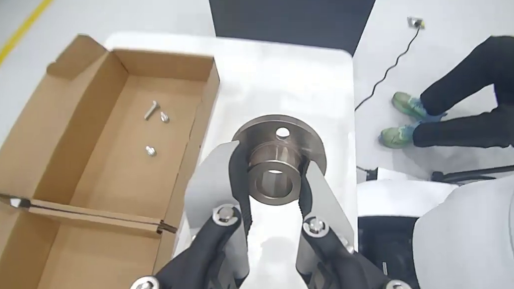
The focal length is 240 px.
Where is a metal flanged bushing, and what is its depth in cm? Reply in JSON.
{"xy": [281, 144], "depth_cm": 12.2}
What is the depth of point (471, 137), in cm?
89.0
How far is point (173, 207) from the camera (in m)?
0.352
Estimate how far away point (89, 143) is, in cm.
42.7
